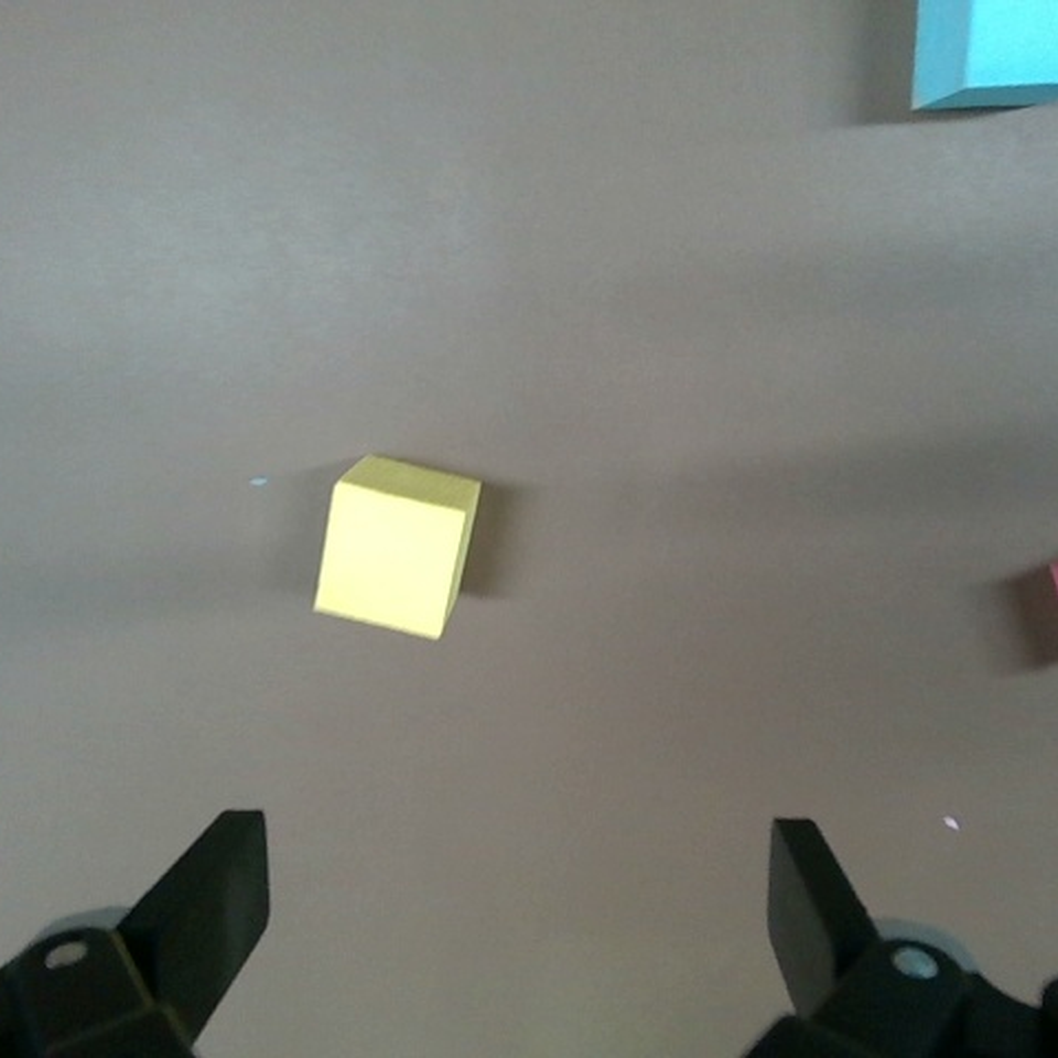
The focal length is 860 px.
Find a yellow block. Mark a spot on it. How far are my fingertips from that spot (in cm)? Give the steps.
Where the fingertips would meet: at (519, 861), depth ≈ 16.4 cm
Yellow block: at (402, 519), depth ≈ 38.4 cm
Forward = object depth - fingertip depth = 38.4 - 16.4 = 22.0 cm
Right of the fingertips ≈ -6.7 cm
Down from the fingertips ≈ -7.1 cm
Total distance = sqrt(forward^2 + right^2 + down^2) = sqrt(22.0^2 + (-6.7)^2 + (-7.1)^2) = 24.1 cm
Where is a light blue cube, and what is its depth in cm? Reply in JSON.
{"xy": [986, 54], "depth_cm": 32.7}
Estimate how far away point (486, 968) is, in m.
0.534
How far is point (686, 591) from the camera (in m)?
0.458
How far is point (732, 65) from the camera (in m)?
0.381
